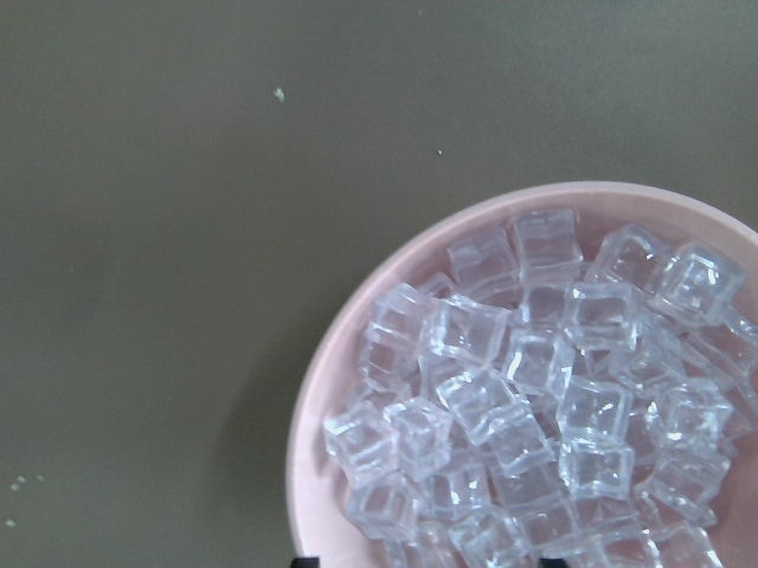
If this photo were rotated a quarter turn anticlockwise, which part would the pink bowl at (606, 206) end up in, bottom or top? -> top
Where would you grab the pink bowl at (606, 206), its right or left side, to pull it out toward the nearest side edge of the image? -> right
